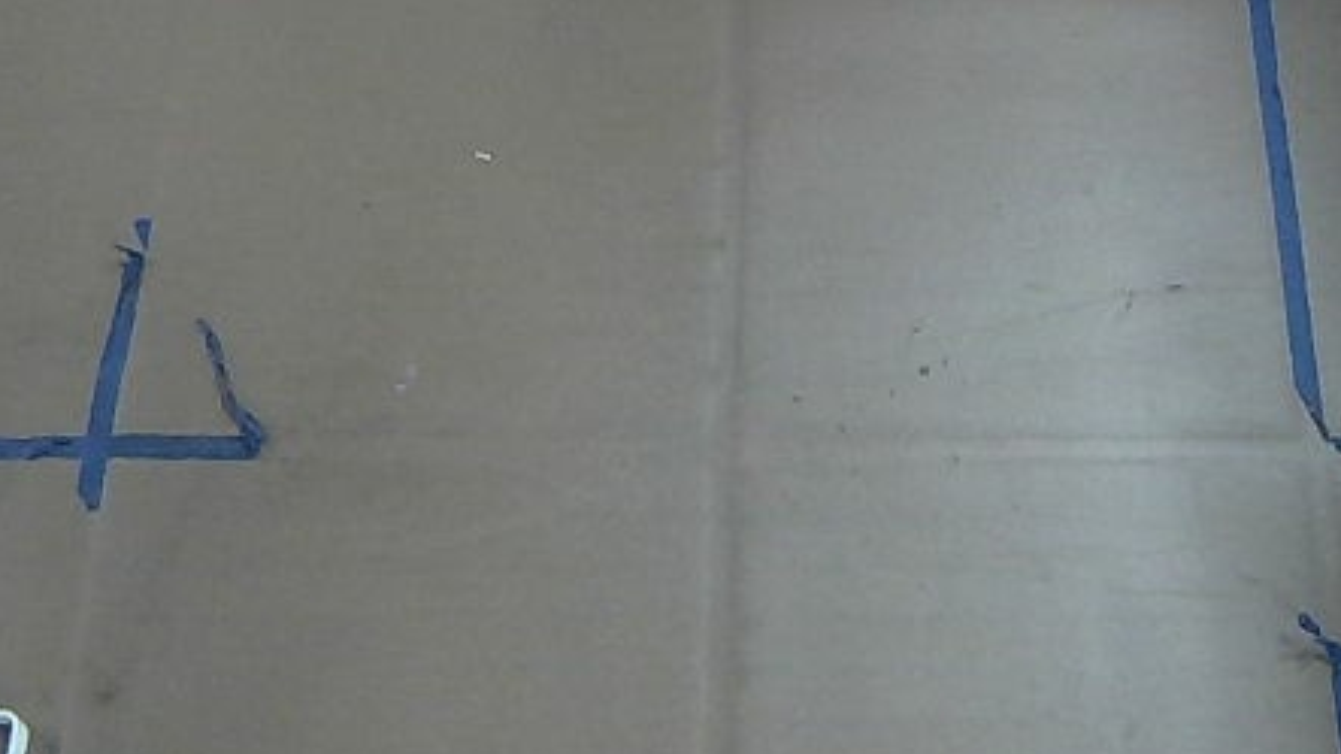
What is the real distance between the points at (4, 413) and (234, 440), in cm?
9.2
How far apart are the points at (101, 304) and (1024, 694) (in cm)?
40.9
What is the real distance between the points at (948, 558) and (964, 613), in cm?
2.3
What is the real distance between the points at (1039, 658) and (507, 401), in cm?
23.8
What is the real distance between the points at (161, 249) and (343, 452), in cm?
12.4
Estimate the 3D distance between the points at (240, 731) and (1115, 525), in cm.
34.4
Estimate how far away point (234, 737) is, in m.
0.789
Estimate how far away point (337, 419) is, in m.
0.853
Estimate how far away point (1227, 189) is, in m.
0.926
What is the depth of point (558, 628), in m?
0.812
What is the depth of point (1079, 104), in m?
0.941
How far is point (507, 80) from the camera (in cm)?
93.9
